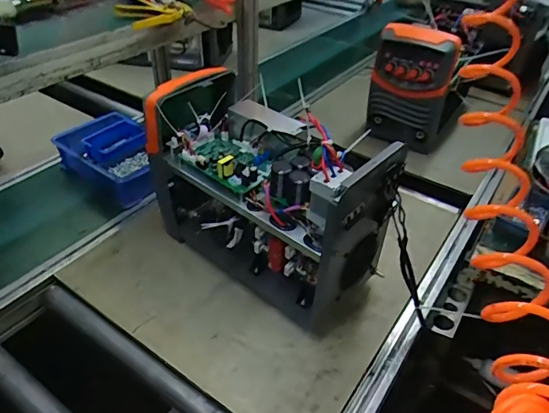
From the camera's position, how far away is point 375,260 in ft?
2.817

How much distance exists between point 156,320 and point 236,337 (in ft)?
0.486

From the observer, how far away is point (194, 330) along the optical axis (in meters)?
0.795

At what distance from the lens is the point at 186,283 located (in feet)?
2.843

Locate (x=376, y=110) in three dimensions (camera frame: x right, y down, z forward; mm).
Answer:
(295, -279, 1281)

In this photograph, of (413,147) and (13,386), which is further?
(413,147)

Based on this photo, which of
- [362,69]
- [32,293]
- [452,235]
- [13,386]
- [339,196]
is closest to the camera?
[339,196]

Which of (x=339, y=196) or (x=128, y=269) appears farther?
(x=128, y=269)

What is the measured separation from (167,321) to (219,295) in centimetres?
10.7

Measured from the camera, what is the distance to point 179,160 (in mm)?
828

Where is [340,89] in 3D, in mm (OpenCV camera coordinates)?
(190, -335, 1266)

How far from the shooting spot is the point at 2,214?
1.013 meters

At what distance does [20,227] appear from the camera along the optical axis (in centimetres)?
100.9

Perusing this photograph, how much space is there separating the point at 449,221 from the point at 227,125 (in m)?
0.590

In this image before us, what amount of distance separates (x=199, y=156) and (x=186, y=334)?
1.036 feet

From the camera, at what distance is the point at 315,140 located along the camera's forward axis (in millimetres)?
759

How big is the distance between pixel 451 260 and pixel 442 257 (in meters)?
0.022

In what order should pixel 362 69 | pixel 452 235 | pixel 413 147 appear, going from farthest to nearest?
pixel 362 69 → pixel 413 147 → pixel 452 235

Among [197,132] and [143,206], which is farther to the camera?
[143,206]

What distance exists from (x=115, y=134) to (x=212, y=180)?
0.539 metres

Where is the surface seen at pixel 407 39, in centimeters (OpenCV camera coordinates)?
(33.1, -41.6, 110.3)

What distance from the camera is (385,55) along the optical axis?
1214mm

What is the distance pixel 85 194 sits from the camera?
1.139 metres
